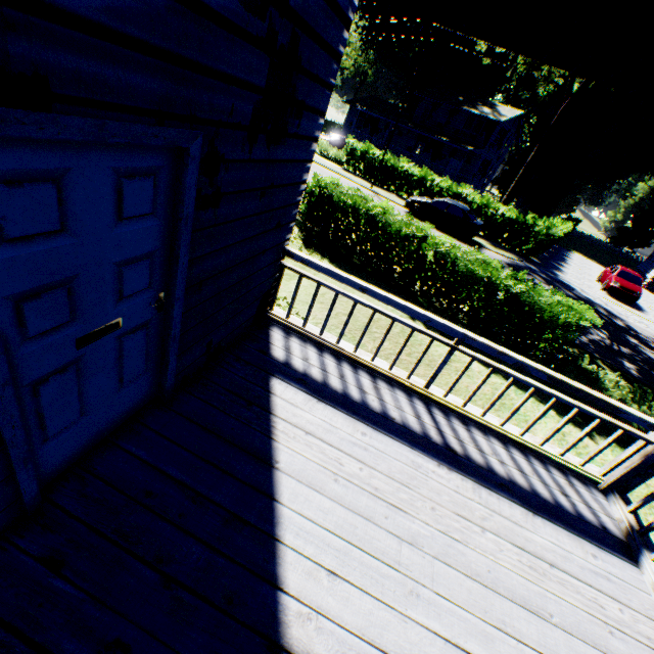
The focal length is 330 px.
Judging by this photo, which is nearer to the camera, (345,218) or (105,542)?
(105,542)

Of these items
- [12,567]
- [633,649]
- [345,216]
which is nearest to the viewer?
[12,567]

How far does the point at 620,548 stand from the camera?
3404 mm

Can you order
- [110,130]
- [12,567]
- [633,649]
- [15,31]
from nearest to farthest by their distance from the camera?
[15,31] → [110,130] → [12,567] → [633,649]

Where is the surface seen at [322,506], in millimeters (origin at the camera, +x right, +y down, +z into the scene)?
(-38, 1487, 2711)

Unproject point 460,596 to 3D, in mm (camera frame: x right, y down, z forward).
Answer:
(1021, 2062, 2504)

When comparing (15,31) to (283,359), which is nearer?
(15,31)

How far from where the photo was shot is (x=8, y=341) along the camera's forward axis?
1.52 m

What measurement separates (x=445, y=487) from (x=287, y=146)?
11.9ft

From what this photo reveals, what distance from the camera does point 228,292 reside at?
3.22m

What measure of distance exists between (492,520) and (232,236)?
3.59m

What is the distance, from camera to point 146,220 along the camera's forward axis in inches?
77.4

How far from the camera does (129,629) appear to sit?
5.89 ft

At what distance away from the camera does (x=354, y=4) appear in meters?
2.91

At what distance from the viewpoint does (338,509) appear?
274 centimetres

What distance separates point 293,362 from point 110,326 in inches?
88.6

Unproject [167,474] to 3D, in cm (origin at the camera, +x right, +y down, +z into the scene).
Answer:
(-123, 113, 251)

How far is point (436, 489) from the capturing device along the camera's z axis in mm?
3227

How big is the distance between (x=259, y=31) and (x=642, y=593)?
5.54 metres

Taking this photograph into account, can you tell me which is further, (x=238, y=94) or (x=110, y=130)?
(x=238, y=94)

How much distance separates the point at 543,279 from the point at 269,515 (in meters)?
20.4

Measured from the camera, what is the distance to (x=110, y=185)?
5.37 feet

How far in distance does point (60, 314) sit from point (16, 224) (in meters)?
0.53
